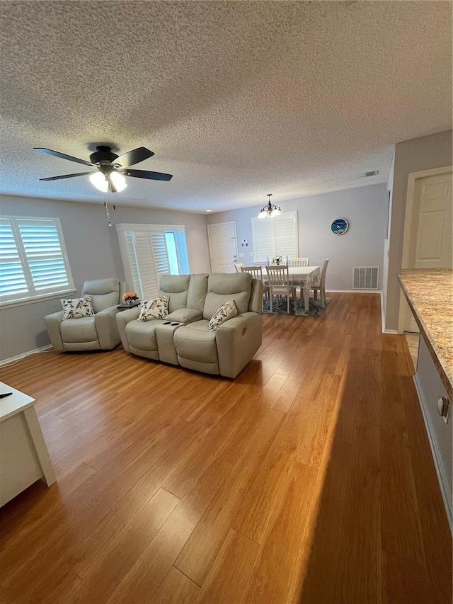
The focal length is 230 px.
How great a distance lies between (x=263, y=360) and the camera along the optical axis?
287cm

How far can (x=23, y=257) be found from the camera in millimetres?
3619

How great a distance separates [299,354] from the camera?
9.61 feet

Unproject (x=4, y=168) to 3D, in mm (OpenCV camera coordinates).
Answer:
(-2375, -1432, 2512)

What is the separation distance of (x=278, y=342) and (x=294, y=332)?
44cm

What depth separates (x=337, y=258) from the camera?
5.75 m

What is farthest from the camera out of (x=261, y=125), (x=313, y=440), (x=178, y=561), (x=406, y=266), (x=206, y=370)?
(x=406, y=266)

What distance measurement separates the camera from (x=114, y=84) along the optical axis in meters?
1.45

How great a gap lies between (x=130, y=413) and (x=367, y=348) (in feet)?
9.09

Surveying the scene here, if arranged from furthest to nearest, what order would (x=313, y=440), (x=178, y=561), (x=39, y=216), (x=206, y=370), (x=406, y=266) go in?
(x=39, y=216)
(x=406, y=266)
(x=206, y=370)
(x=313, y=440)
(x=178, y=561)

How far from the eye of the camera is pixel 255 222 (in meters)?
6.64

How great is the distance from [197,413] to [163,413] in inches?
12.2

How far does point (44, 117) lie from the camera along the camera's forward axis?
1.73 meters

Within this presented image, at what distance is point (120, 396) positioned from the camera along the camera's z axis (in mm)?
2406

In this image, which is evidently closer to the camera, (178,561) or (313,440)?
(178,561)

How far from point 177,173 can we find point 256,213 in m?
3.77

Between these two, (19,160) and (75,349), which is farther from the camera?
(75,349)

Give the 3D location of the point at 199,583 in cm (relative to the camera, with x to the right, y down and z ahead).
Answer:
(-12, 120, 101)

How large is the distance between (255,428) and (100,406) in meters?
1.51

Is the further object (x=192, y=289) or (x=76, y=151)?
(x=192, y=289)

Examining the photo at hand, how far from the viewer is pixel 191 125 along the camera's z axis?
2.04 m

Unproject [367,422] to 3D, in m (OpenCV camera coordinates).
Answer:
(1.08, 0.92, 1.80)

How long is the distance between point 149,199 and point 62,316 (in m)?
2.66
